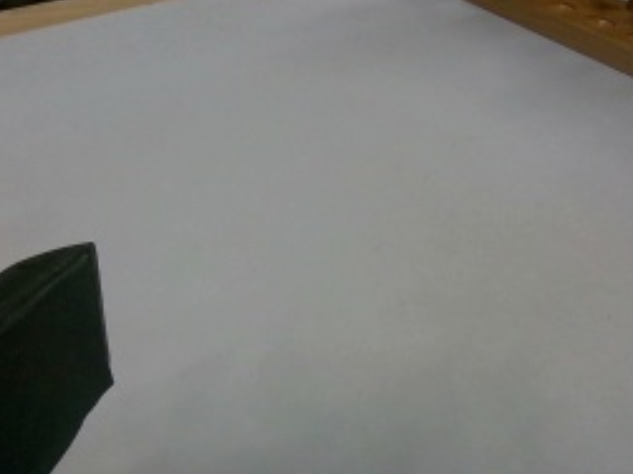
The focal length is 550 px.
Question: For pixel (422, 394) and pixel (107, 99), whose distance to the camera is larger?
Answer: pixel (107, 99)

Question: am i right that pixel (66, 102) is further from camera than pixel (210, 195)
Answer yes or no.
Answer: yes

Question: What's the depth to pixel (414, 233)?
Answer: 22.9 cm

Question: Of pixel (508, 311) and pixel (354, 137), which one is farther from the camera?
Answer: pixel (354, 137)

Question: Any idea how far pixel (508, 311) is from pixel (107, 99)?
Answer: 23.3 cm

